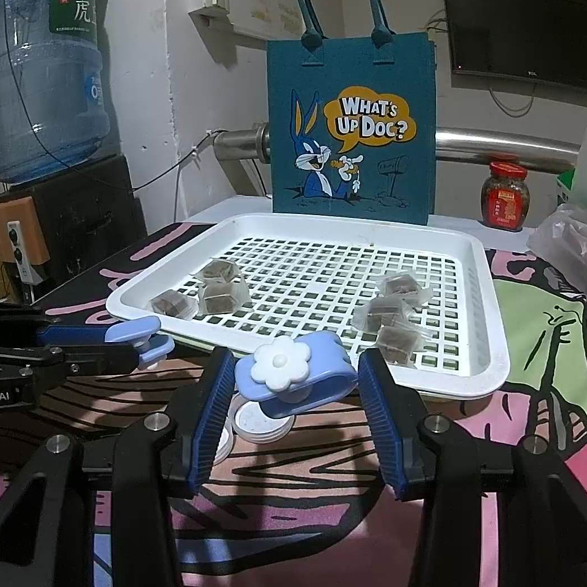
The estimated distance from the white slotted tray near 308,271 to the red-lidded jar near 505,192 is 34.0 cm.
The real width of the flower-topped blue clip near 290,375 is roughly 4.0 cm.
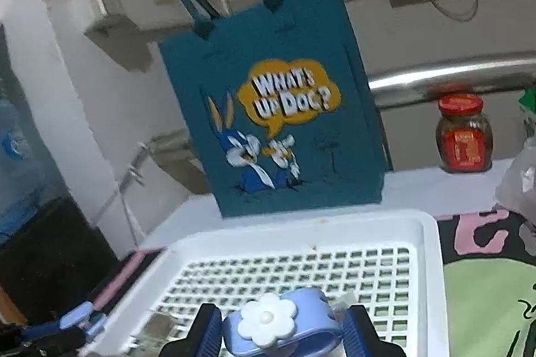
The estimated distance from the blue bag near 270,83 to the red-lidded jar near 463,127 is 26.2 cm.
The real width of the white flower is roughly 2.2 cm.
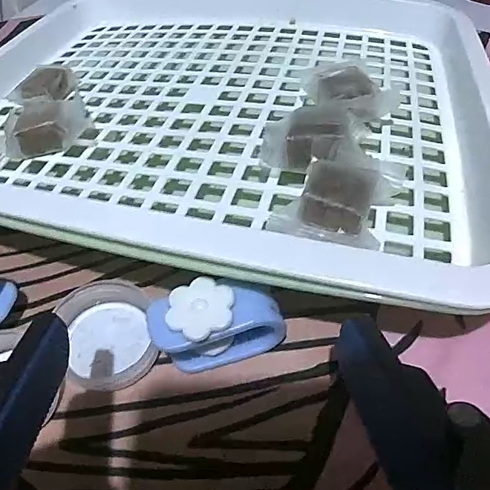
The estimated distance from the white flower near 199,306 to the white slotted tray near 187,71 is 17.8 cm.
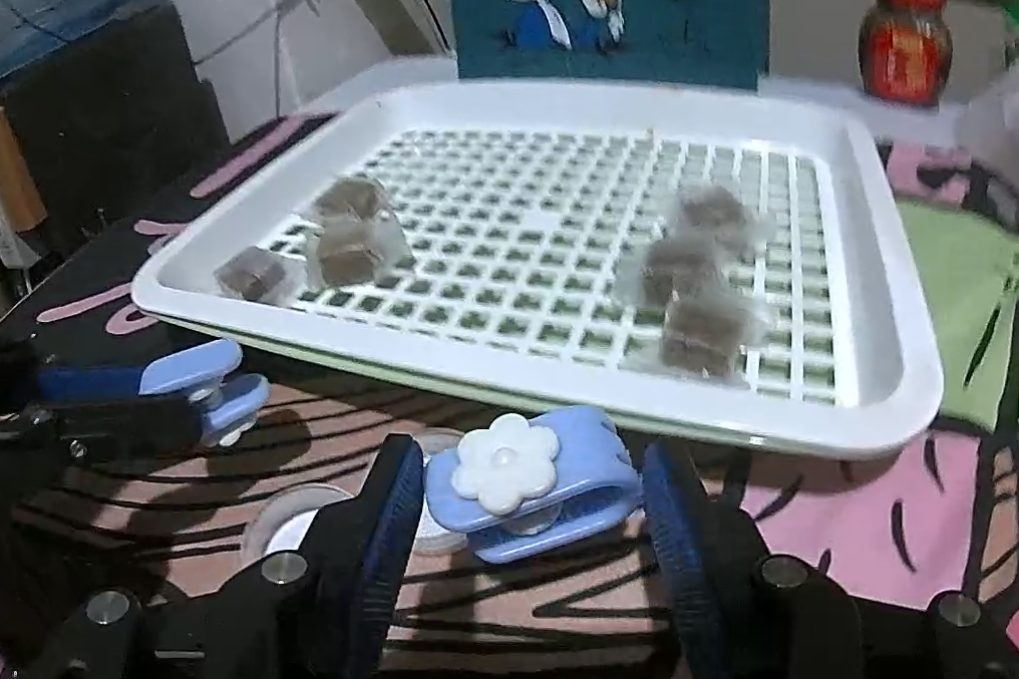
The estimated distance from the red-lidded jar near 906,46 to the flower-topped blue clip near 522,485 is 47.1 cm.
